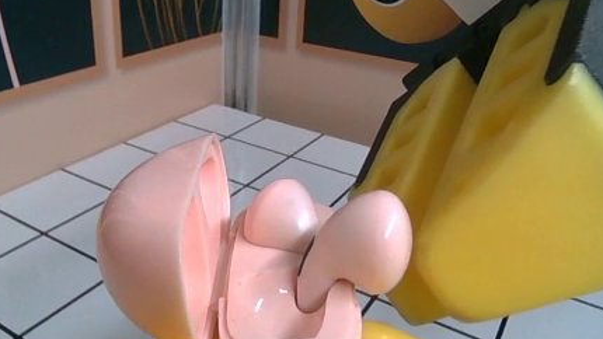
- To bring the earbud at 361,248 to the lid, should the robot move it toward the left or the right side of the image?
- Left
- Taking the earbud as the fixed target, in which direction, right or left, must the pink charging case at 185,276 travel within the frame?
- Right
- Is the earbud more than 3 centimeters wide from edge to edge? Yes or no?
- No
